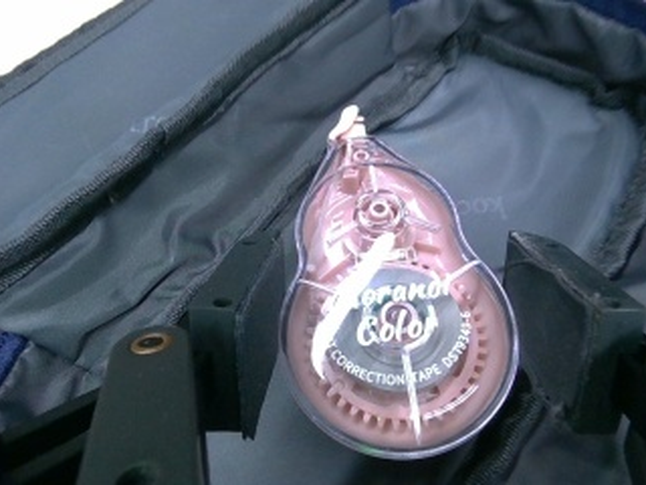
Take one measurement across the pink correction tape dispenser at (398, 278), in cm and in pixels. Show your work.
Real size ≈ 4.3 cm
Opposite edges: (284, 344), (462, 242)
Size in the image = √((462 − 284)² + (344 − 242)²) = 205 px
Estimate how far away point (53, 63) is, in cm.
16.4
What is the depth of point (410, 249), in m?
0.091
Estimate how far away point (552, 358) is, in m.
0.083
